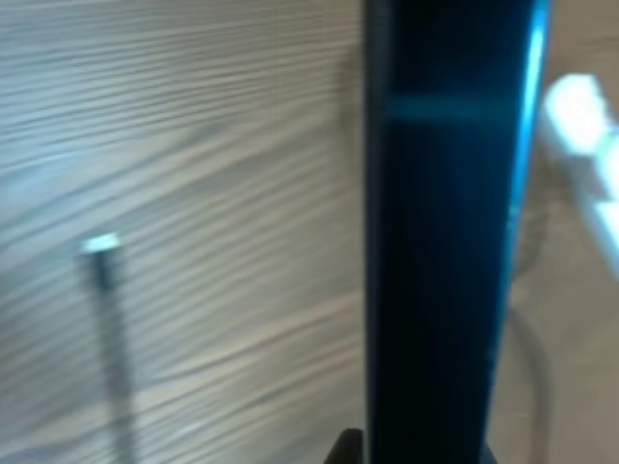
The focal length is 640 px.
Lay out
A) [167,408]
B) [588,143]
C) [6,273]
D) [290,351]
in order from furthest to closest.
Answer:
[588,143], [290,351], [167,408], [6,273]

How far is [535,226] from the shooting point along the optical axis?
512 millimetres

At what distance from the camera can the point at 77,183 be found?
1.090 feet

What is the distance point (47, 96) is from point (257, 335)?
6.56 inches

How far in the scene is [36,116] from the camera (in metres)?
0.325

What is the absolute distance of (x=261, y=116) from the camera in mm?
387

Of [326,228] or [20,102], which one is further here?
[326,228]

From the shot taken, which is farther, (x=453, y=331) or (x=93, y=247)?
(x=93, y=247)

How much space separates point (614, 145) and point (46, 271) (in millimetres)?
425

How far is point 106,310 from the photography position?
336 mm

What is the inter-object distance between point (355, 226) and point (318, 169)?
0.045m

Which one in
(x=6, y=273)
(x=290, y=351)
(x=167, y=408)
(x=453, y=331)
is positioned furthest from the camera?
(x=290, y=351)

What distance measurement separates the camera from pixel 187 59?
0.366m

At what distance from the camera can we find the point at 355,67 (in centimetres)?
42.6

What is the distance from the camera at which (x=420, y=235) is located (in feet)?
0.161

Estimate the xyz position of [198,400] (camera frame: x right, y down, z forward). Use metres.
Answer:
(-0.059, 0.092, 0.356)

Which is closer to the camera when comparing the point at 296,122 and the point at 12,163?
the point at 12,163

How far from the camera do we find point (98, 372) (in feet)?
1.088

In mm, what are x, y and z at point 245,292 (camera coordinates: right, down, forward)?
(-35, 35, 375)

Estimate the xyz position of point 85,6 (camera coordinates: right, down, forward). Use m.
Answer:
(-0.113, -0.115, 0.340)

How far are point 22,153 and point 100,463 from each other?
0.156 m

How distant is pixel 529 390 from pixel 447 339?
1.604 feet

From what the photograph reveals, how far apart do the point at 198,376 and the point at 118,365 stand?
43 mm
